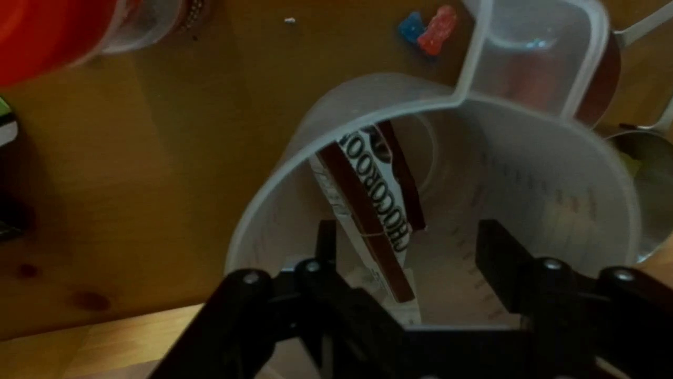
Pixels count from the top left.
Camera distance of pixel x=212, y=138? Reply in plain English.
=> Estimated at 22.8 cm.
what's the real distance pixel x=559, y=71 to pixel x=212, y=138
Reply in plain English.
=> I get 18.3 cm.
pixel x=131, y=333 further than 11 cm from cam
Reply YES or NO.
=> YES
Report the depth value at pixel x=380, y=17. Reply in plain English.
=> It's about 20.3 cm away.
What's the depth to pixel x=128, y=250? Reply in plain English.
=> It's 26.0 cm away.
